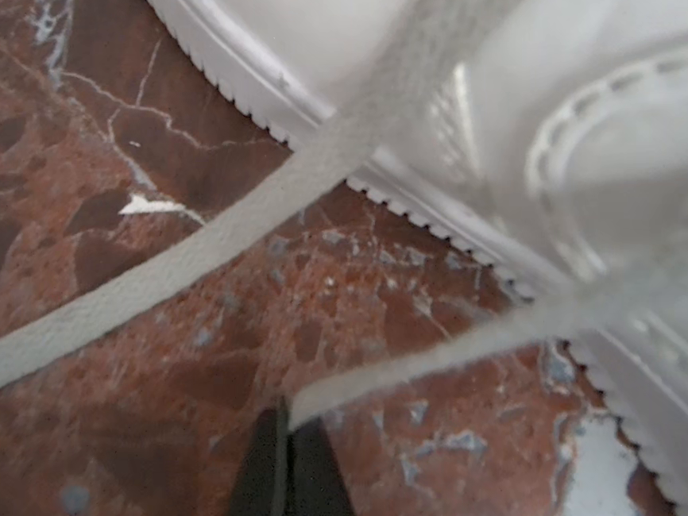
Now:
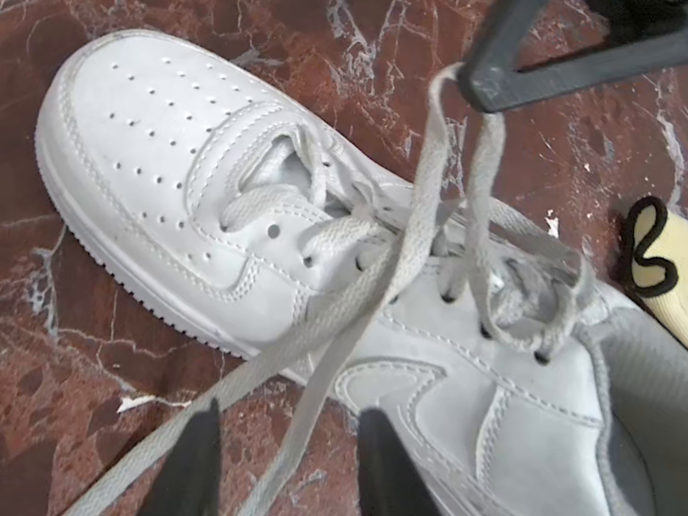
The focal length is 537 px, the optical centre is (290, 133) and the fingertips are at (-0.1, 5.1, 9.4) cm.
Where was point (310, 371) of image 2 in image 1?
[469, 157]
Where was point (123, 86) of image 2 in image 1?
out of view
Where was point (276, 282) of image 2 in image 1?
out of view
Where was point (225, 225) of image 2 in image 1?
out of view
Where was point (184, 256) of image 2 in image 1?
out of view
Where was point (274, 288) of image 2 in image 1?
out of view
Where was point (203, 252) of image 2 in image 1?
out of view
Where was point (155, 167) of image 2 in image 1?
out of view
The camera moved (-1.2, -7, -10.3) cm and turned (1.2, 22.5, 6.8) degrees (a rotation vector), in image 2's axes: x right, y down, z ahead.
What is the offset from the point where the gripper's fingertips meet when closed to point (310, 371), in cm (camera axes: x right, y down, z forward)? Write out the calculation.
Match in image 1: (469, 157)
Lens distortion: small
Corrected for the turn = (469, 157) rotated by (-1.2, -22.5, -6.8) degrees = (255, 159)
Parallax in y = 159 - 371 = -212 px
Pixels from centre = 159 - 133 = 26 px
Depth = (focal length * move down - pixels from centre * move ahead) / parallax = (537 * (-7) - 26 * (-10.3)) / (-212) = (-3759 - (-267.8)) / (-212) = -3491.2 / (-212) = 16.5 cm
Right of the camera ≈ 0.6 cm
Down from the camera ≈ 6.8 cm
Offset = (right, down, depth) - fingertips = (0.6, 6.8, 16.5) - (-0.1, 5.1, 9.4) = (0.7, 1.7, 7.1) cm
Would closing now pinch that exact spot? no
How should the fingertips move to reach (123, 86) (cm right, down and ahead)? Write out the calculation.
Match in image 1: out of view, so can't triangulate
Estimated depth ≈ 18.3 cm
Right of the camera = (x - centre x) * depth / focal length = (123 - 290) * 18.3 / 537 = -5.7 cm
Down from the camera = (y - centre y) * depth / focal length = (86 - 133) * 18.3 / 537 = -1.6 cm
Offset = (right, down, depth) - fingertips = (-5.7, -1.6, 18.3) - (-0.1, 5.1, 9.4) = (-5.6, -6.7, 8.9) cm
Would closing now pinch that exact spot? no
